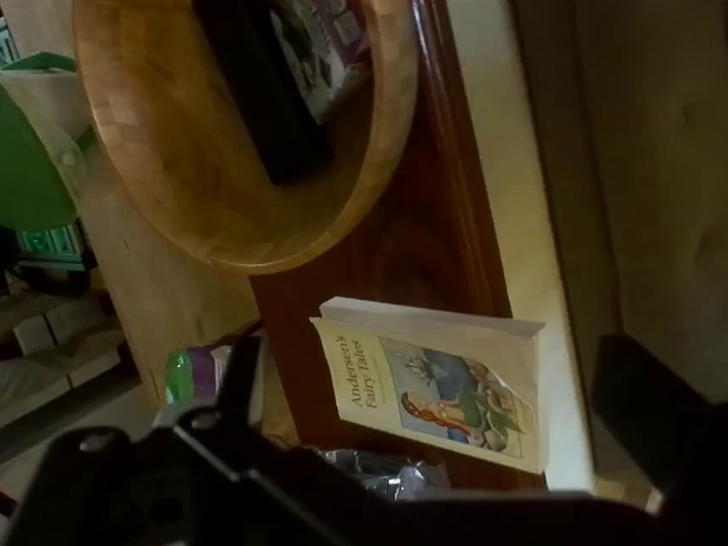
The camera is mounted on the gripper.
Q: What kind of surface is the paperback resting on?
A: It is resting on a dark reddish-brown, polished wooden surface with a pale edge beside it.
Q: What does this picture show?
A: A gripper's view of a paperback book lying near a round wooden bowl that holds a black object and a packet, with other household items around.
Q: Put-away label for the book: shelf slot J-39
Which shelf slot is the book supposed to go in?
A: Slot J-39
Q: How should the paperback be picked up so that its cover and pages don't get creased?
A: Gently, holding it closed
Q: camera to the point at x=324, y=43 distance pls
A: 15.5 inches
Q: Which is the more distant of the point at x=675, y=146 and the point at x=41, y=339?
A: the point at x=41, y=339
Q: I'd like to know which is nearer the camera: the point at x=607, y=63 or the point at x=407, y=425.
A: the point at x=407, y=425
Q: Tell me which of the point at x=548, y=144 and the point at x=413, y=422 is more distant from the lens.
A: the point at x=548, y=144
